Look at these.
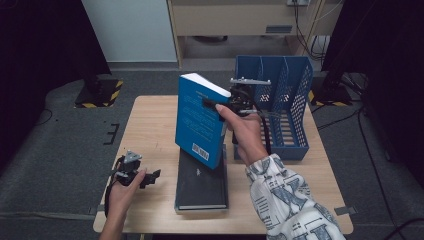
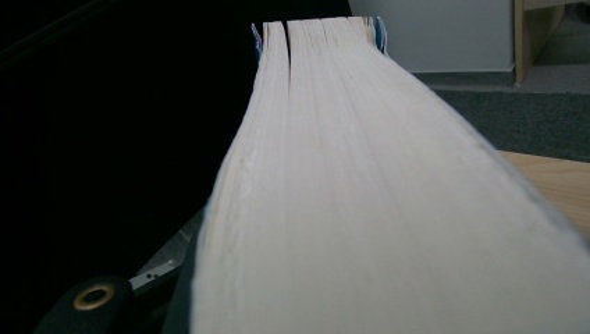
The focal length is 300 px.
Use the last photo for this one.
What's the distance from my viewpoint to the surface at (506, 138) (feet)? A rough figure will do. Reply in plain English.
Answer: 4 feet or so.
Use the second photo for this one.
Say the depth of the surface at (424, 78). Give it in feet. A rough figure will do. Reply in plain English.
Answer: I'd say 5 feet.
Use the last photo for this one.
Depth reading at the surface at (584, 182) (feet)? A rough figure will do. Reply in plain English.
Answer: The surface at (584, 182) sits about 1 foot away.
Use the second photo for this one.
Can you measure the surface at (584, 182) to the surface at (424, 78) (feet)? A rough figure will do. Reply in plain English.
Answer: Roughly 4 feet.
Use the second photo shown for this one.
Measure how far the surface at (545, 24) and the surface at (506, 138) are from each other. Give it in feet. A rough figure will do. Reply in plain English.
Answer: Straight line: 2 feet.
